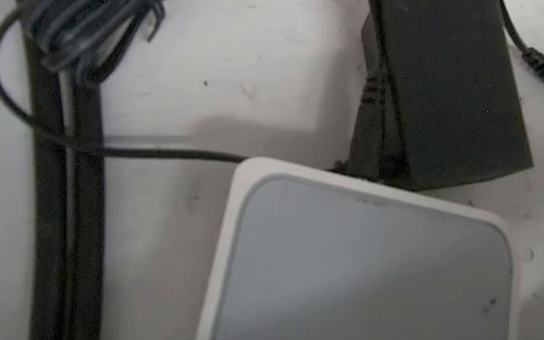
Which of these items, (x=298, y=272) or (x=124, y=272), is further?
(x=124, y=272)

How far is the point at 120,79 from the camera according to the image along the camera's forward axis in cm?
11.8

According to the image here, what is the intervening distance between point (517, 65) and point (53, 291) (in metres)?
0.15

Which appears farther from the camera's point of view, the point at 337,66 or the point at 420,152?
the point at 337,66

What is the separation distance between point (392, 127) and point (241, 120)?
0.04 metres

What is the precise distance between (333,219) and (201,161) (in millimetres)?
42

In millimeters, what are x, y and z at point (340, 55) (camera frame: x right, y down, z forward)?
(21, -32, 128)

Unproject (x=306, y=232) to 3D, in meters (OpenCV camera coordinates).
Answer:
(0.008, 0.012, 0.089)

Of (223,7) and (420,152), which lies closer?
(420,152)

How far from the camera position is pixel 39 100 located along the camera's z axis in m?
0.11

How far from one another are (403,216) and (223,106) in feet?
0.18

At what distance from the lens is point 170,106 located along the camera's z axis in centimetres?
11.8

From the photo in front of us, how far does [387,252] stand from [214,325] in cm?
3.6

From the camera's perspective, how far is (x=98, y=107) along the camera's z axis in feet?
0.37

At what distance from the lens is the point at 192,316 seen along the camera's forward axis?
111 millimetres

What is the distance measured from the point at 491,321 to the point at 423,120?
1.80 inches

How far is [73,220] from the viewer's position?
10.8 cm

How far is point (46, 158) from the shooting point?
109 millimetres

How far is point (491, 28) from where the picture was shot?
107 mm

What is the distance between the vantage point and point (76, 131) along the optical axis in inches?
4.38

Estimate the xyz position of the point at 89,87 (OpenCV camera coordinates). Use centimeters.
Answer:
(-4.2, -1.9, 11.3)
